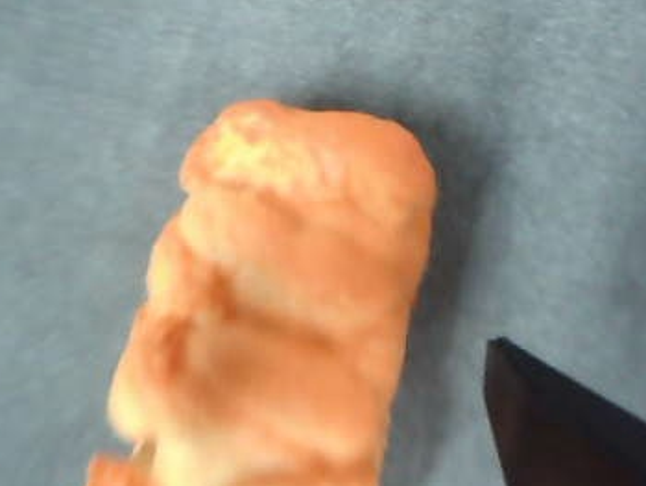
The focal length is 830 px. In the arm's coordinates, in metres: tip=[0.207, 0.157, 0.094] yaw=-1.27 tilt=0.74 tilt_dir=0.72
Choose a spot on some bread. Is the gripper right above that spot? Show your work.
Bread: at (253, 385)
Going straight down, the gripper lands at: (296, 382)
Gap right in the picture ≈ -0.008 m
Gap up in the picture ≈ -0.001 m
Picture right, in the arm's axes = (cos(yaw), sin(yaw)) = (cos(-1.27), sin(-1.27)) = (0.296, -0.955)
Picture up, in the arm's axes = (-sin(yaw), cos(yaw)) = (0.955, 0.296)
Move = gap right × picture right + gap up × picture up = -0.008 × (0.296, -0.955) + (-0.001) × (0.955, 0.296) = (-0.003, 0.007) m
New position = tip + move = (0.207, 0.157) + (-0.003, 0.007) = (0.204, 0.164) m
Length of the move = √((-0.003)² + 0.007²) = 0.008 m
Lined up (within 0.02 m)? 0.008 < 0.02, so yes
